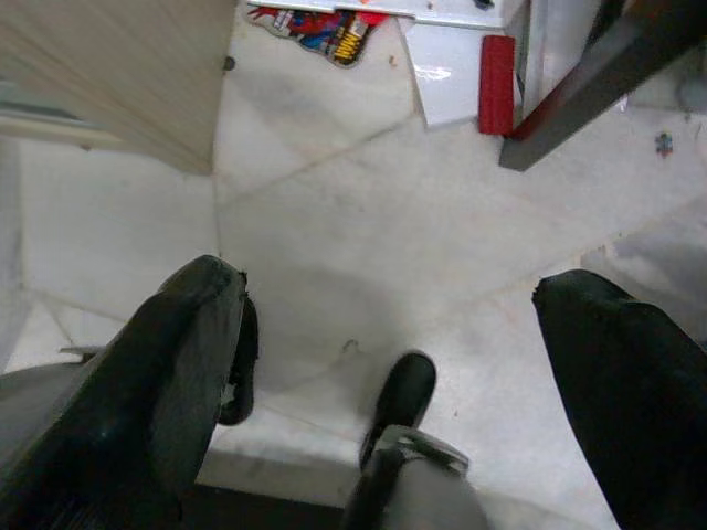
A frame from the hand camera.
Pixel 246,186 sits 67.8 centimetres from the camera.
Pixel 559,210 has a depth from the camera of 64.6 centimetres.
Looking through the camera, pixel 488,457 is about 65.0 centimetres away.
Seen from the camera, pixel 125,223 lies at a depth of 68.5 centimetres.
